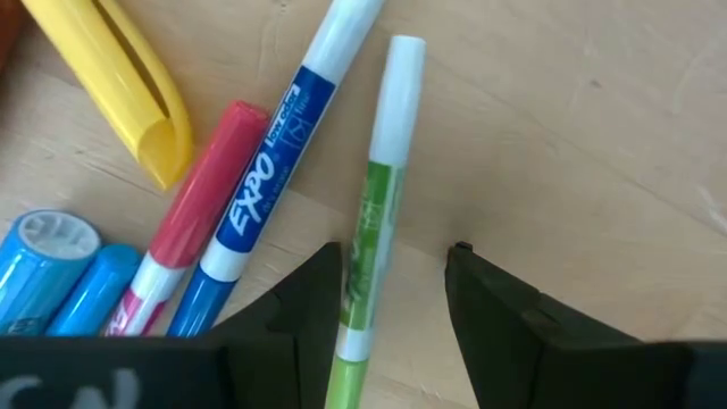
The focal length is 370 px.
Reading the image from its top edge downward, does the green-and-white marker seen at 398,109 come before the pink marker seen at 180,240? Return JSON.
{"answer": "yes"}

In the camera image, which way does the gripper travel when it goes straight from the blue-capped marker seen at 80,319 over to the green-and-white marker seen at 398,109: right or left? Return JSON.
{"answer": "right"}

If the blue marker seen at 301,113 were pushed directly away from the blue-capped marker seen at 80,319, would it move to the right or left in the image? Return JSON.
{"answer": "right"}

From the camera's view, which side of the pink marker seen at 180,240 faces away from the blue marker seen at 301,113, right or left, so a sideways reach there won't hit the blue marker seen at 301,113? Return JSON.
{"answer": "left"}

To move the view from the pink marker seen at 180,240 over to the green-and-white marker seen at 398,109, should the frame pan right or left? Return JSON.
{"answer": "right"}

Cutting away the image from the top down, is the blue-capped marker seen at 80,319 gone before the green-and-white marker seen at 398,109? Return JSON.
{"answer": "no"}

